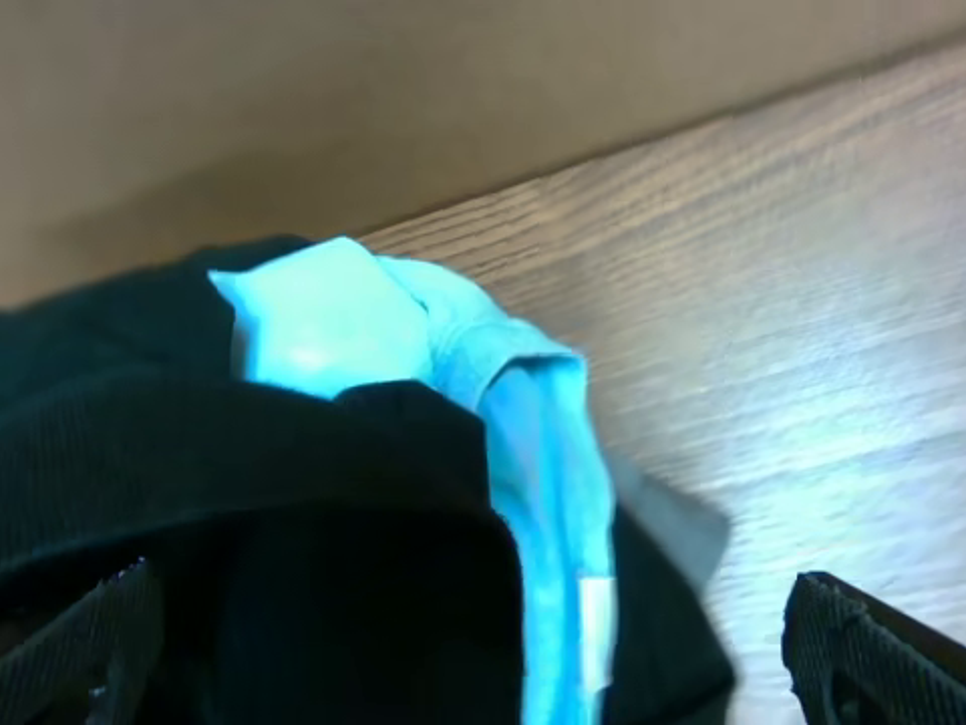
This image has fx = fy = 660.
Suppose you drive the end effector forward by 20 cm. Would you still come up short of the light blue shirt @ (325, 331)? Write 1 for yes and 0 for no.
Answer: 0
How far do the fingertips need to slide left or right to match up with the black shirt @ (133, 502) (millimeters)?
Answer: Around 50 mm left.
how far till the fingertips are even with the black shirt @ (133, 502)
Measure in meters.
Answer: The black shirt @ (133, 502) is 0.006 m ahead.
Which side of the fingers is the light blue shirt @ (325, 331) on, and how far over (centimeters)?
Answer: 4.2 cm left, roughly.
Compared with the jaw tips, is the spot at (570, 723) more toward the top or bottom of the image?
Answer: The spot at (570, 723) is closer to the bottom edge than the jaw tips.
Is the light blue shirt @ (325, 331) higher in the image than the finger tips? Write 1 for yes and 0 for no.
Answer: 1.
